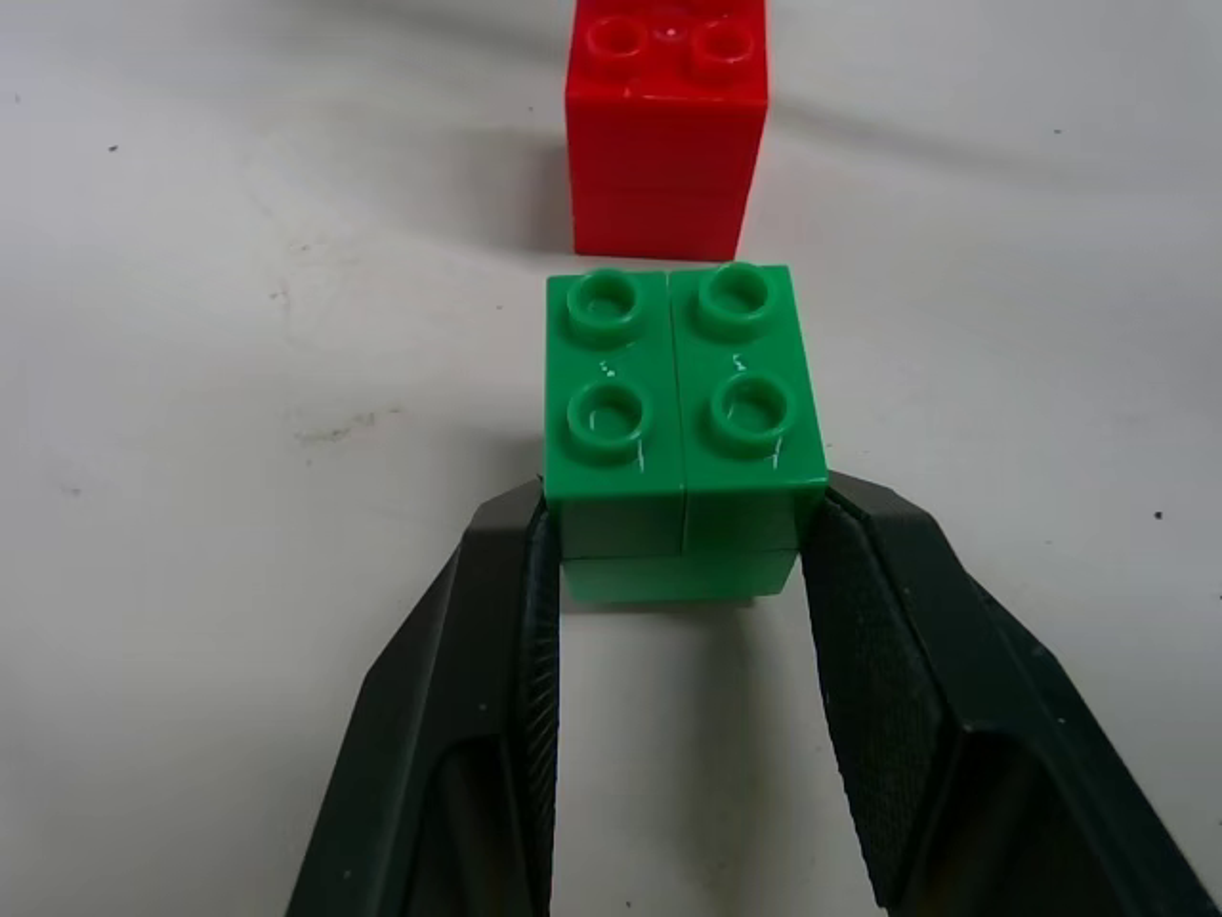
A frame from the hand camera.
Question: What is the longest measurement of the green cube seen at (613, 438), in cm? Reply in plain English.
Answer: Measured end to end, the green cube seen at (613, 438) is approximately 3.8 cm.

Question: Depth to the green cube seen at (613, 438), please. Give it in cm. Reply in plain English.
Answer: Measured from the camera, the green cube seen at (613, 438) is 9.1 cm away.

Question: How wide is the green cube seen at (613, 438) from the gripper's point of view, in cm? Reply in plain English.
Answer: The green cube seen at (613, 438) measures 1.6 cm across.

